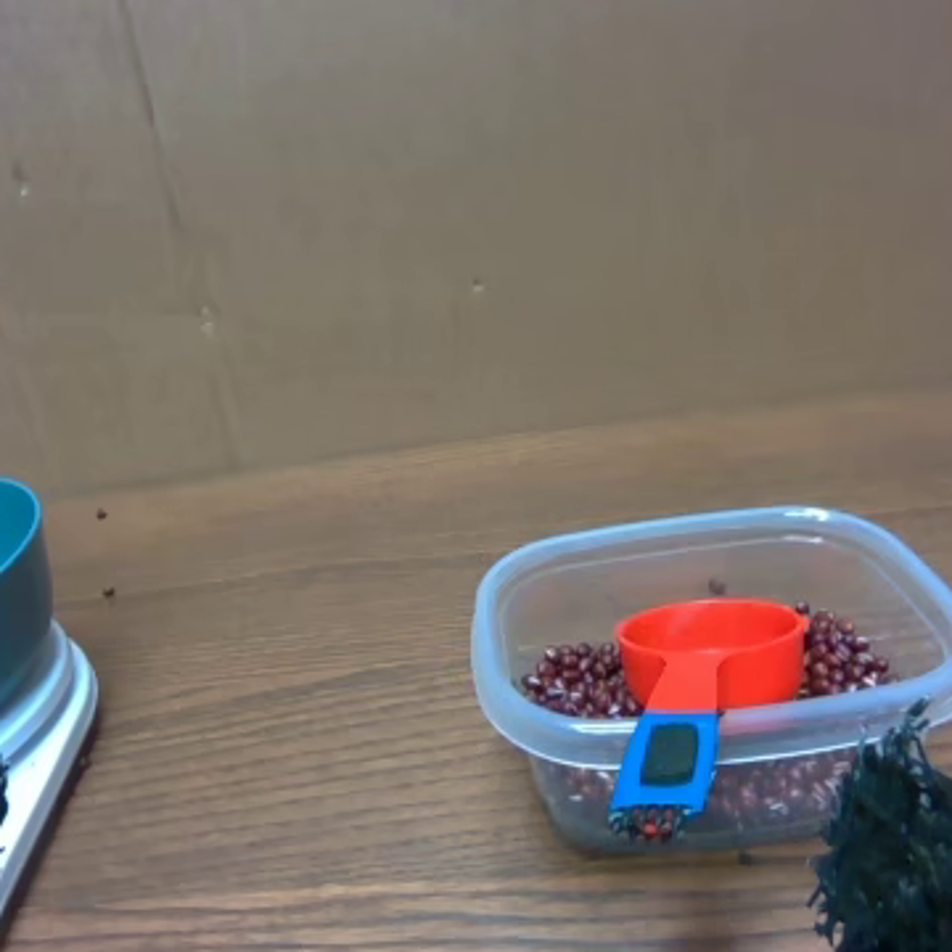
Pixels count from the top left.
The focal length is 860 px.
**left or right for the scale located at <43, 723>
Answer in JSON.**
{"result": "left"}

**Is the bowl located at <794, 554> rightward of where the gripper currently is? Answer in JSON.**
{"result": true}

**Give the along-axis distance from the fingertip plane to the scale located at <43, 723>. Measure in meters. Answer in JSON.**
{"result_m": 0.210}

